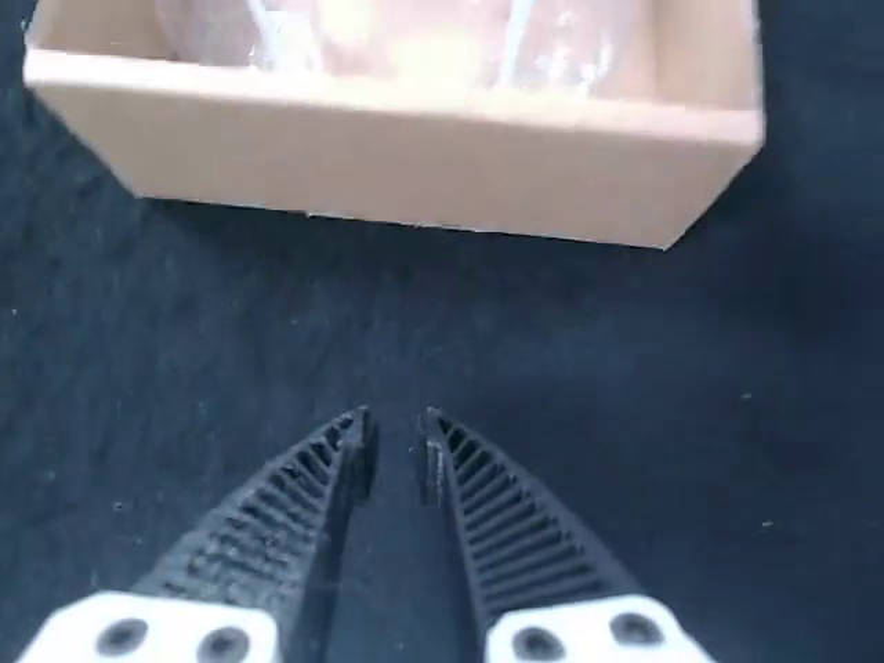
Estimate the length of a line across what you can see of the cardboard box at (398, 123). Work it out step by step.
Physical span ≈ 15.3 cm
Endpoints: (66, 123), (763, 123)
Span in pixels = 763 − 66 = 697 px
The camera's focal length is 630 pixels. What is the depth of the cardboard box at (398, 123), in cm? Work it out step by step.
Distance = focal length × physical span ÷ span in pixels = 630 × 15.3 ÷ 697 = 13.8 cm
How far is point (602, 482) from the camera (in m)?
0.155
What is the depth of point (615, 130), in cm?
13.1
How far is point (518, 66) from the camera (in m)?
0.186
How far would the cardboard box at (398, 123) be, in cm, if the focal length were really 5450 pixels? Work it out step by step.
Distance = focal length × physical span ÷ span in pixels = 5450 × 15.3 ÷ 697 = 119.6 cm
